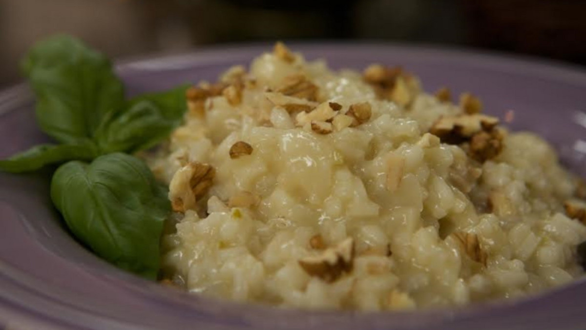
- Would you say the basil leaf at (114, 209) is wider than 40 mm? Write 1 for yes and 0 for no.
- 0
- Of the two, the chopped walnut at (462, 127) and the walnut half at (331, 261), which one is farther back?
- The chopped walnut.
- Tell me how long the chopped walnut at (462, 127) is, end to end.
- 20 mm or so.
